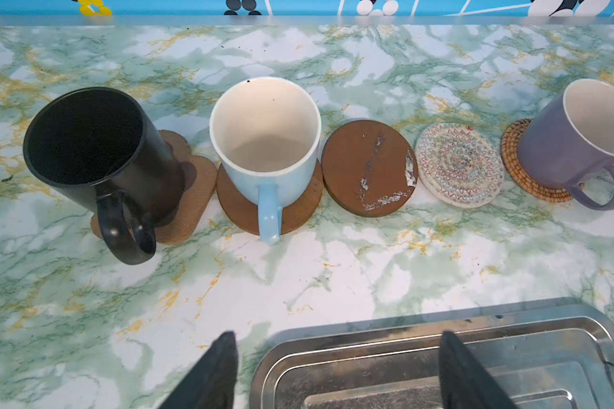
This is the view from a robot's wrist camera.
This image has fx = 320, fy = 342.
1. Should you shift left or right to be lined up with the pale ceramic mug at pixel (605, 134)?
Right for the pale ceramic mug at pixel (605, 134).
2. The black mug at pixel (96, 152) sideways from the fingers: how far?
211 mm to the left or so.
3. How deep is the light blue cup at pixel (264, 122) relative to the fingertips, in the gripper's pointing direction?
214 mm forward.
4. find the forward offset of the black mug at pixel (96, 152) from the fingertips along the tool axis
The black mug at pixel (96, 152) is 201 mm ahead.
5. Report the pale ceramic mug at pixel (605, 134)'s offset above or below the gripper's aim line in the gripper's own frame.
The gripper's vertical error to the pale ceramic mug at pixel (605, 134), expressed in its own frame, is 41 mm down.
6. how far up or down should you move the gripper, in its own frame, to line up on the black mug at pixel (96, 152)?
The gripper's vertical error to the black mug at pixel (96, 152), expressed in its own frame, is 29 mm down.
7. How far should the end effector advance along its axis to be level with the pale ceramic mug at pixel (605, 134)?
The pale ceramic mug at pixel (605, 134): 265 mm.
